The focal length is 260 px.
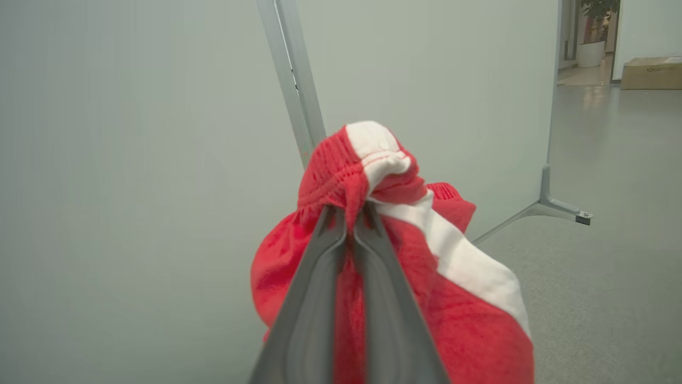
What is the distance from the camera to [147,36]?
0.405m

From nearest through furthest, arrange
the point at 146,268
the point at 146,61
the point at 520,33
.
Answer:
the point at 146,61 < the point at 146,268 < the point at 520,33

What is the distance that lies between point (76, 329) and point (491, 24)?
124.1 cm

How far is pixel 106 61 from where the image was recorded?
390 mm

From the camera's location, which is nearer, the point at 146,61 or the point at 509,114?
the point at 146,61

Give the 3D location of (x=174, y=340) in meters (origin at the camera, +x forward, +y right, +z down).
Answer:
(0.538, -0.361, 0.342)

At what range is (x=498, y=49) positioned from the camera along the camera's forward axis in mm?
801

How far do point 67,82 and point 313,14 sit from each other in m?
0.438

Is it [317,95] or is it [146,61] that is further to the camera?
[317,95]

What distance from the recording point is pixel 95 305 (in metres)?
0.457

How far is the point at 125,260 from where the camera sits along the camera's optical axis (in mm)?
466

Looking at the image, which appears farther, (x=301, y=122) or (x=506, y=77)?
(x=506, y=77)

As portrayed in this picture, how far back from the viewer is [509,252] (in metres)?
0.546

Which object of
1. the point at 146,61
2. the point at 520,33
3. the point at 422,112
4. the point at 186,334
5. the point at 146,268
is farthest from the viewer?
the point at 520,33

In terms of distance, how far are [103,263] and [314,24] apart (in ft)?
2.007

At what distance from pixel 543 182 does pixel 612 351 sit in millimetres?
925

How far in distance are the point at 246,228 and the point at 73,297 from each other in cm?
32.3

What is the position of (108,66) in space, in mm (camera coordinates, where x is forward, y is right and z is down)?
(394, -370, -181)

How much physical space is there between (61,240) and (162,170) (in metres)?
0.199

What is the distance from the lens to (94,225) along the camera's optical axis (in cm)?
43.3

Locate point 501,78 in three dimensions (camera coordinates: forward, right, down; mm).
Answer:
(833, 514, -334)

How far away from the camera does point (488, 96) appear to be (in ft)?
2.705

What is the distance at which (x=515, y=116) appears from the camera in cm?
90.8
